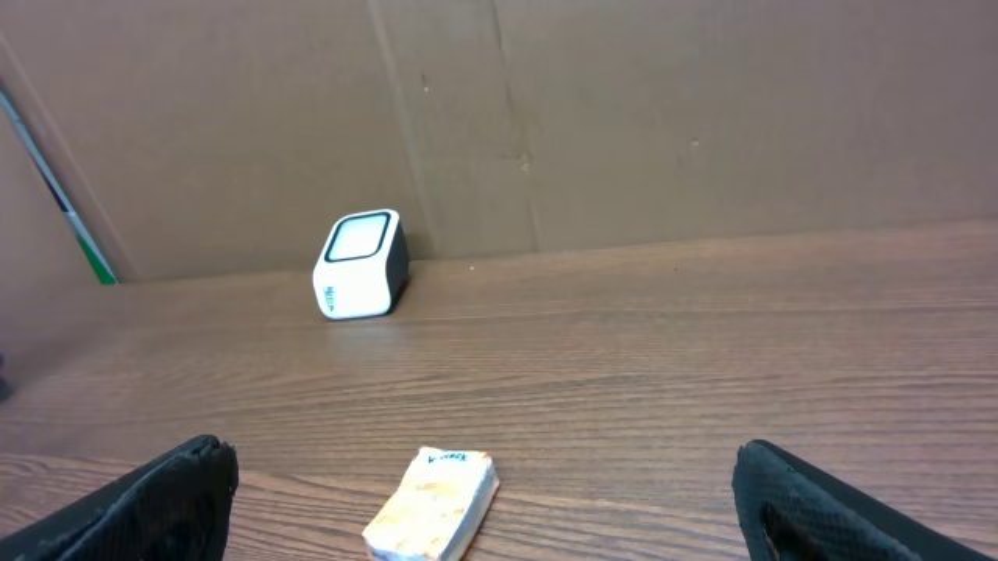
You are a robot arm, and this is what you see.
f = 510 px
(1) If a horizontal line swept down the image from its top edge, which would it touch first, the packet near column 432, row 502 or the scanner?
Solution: the scanner
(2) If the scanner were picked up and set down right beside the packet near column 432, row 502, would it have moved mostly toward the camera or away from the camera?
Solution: toward the camera
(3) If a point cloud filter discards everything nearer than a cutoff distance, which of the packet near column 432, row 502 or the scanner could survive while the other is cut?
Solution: the scanner
